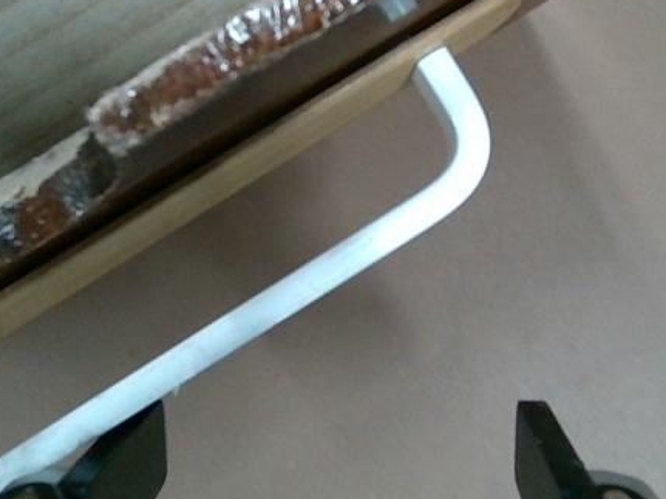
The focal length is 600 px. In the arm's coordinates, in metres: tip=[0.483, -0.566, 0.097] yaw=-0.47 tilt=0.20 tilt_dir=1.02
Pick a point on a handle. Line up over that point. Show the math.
Handle: at (342, 263)
Going straight down, the gripper lands at: (352, 370)
Error right in the picture ~ 0.003 m
Error up in the picture ~ 0.047 m
Picture right, in the arm's axes = (cos(yaw), sin(yaw)) = (cos(-0.47), sin(-0.47)) = (0.892, -0.453)
Picture up, in the arm's axes = (-sin(yaw), cos(yaw)) = (0.453, 0.892)
Move = error right * picture right + error up * picture up = 0.003 * (0.892, -0.453) + 0.047 * (0.453, 0.892) = (0.024, 0.041) m
Target = tip + move = (0.483, -0.566) + (0.024, 0.041) = (0.507, -0.525) m
Distance to move = sqrt(0.024**2 + 0.041**2) = 0.048 m
Lined up to begin with (within 0.02 m)? 0.048 >= 0.02, so no
